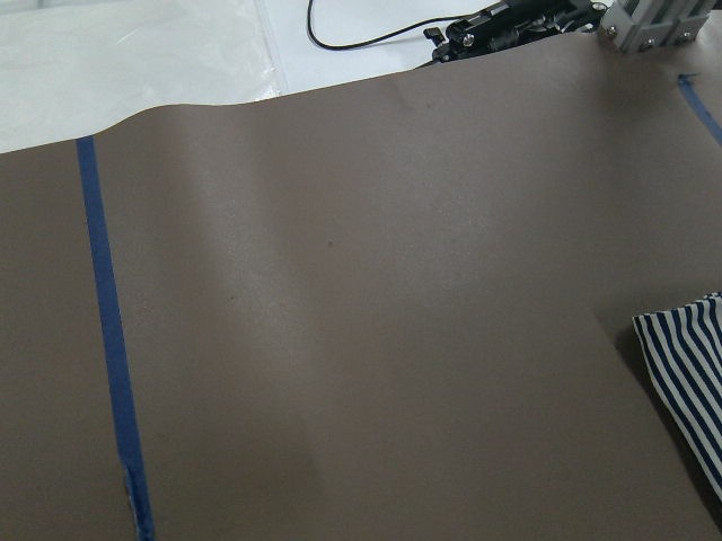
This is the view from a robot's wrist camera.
What distance is there between the surface at (641,51) and the surface at (460,44) in centimetres?
Roughly 14.6 cm.
How far into the scene is the surface at (461,275), counting from the camera in centimetres?
Looks like 29.4 cm.
How far away does the surface at (641,51) sit from the point where this was shot in centimetres?
The depth is 38.0 cm.
Can you tell how far the surface at (572,434) is from the camera in centimetres?
It's about 25.8 cm away.
